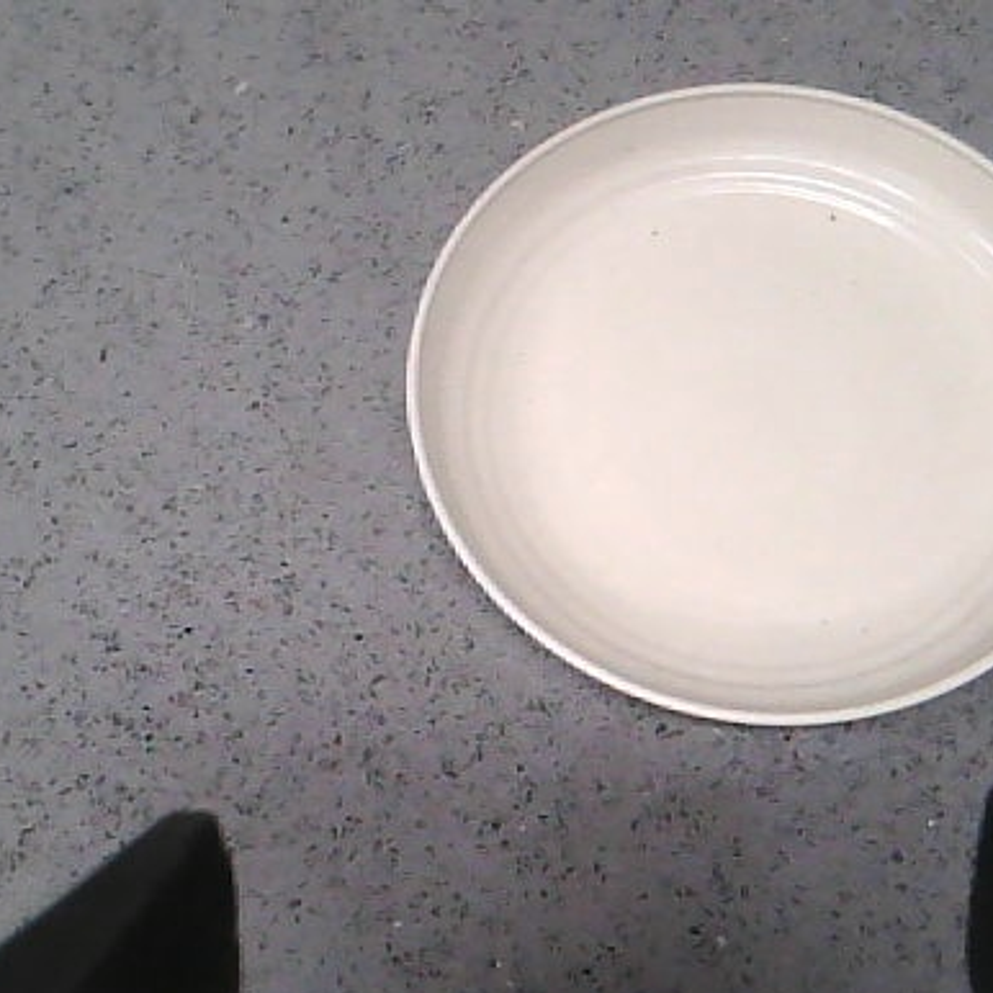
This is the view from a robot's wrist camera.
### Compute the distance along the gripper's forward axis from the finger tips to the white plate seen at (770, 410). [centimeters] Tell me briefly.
25.4 centimetres ahead.

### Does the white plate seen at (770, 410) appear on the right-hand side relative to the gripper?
yes

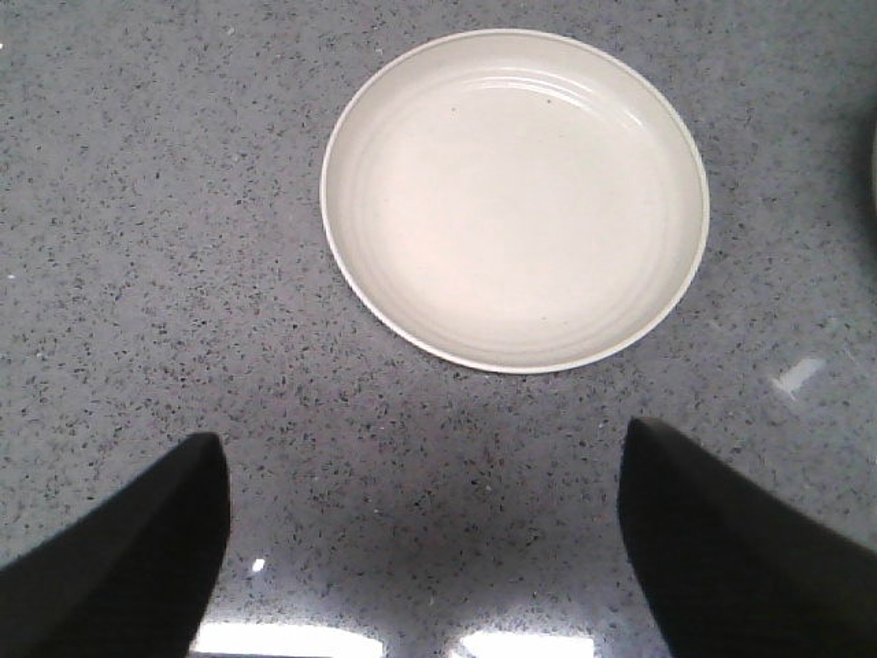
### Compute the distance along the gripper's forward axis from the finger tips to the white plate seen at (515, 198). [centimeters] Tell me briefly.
25.7 centimetres ahead.

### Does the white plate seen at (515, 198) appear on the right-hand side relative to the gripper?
yes

